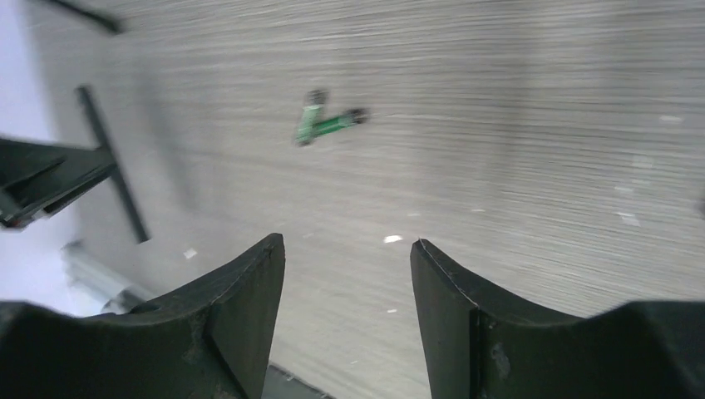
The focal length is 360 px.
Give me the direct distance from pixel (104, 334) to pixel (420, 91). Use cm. Close to 21.5 cm.
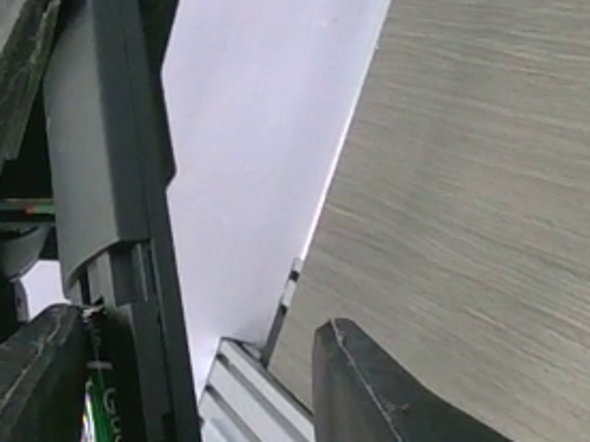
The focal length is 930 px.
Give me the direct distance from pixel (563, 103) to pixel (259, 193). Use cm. Close to 30.5 cm.
